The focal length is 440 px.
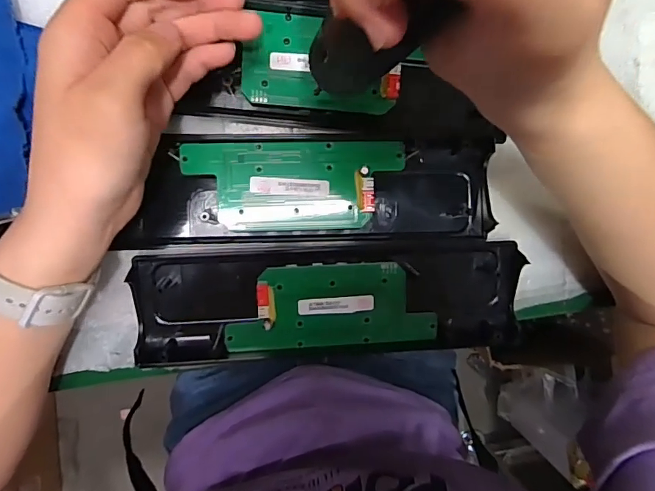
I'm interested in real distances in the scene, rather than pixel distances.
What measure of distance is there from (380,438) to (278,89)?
0.300 m

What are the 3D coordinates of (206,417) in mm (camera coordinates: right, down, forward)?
(-123, 174, 448)

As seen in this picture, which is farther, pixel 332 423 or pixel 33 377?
pixel 332 423

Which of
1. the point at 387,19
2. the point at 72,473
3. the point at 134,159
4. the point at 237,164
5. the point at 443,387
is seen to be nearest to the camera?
the point at 387,19

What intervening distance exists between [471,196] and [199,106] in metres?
0.186

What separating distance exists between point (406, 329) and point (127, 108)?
20.8 centimetres

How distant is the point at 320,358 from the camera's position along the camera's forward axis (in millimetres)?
480

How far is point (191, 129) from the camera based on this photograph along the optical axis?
277 millimetres

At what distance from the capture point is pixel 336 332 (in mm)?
293

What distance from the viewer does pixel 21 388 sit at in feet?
0.782

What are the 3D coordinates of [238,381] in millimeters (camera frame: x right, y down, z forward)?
(-90, 137, 449)

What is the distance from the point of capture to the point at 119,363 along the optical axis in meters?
0.291

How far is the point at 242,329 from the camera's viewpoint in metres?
0.285

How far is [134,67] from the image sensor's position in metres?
0.185

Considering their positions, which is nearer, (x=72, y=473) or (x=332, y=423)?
(x=332, y=423)

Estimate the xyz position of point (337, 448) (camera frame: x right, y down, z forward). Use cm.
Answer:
(0.8, 17.4, 38.1)

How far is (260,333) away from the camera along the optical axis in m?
0.287

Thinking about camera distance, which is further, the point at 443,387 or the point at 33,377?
the point at 443,387

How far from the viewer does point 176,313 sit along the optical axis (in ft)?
0.942

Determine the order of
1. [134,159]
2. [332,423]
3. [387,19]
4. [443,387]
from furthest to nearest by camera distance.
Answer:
[443,387] → [332,423] → [134,159] → [387,19]

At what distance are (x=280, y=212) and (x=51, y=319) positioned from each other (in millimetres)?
135

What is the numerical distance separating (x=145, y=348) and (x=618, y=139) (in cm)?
26.7

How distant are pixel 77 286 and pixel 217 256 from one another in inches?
3.32
